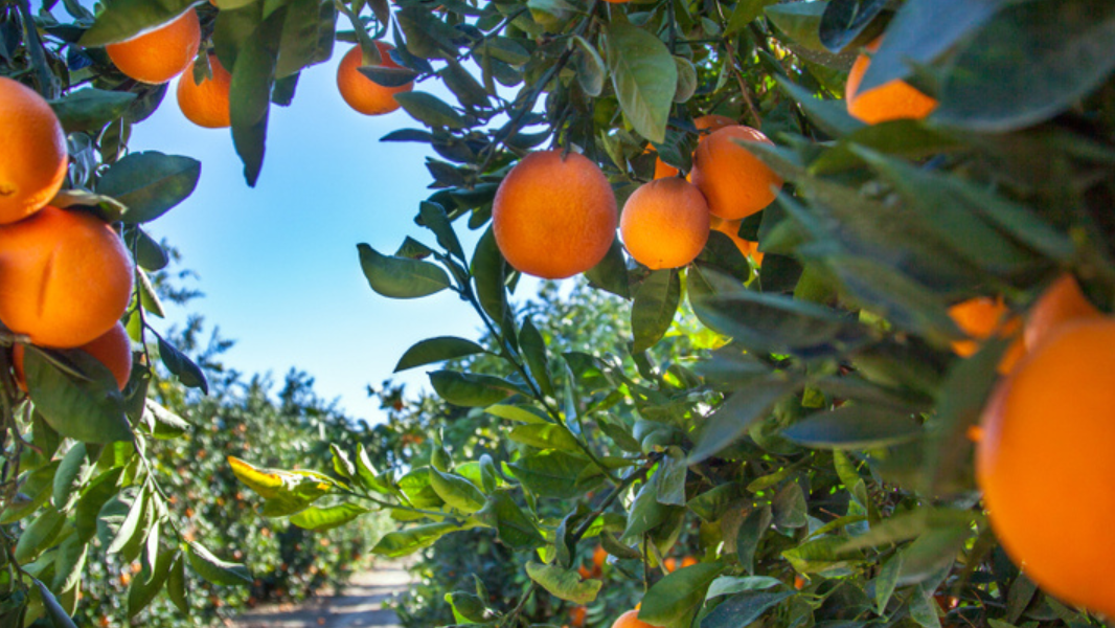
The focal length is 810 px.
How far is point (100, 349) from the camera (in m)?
0.730
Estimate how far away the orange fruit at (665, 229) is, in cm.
86.8
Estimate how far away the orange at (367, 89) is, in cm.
117.0
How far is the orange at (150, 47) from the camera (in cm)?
87.8
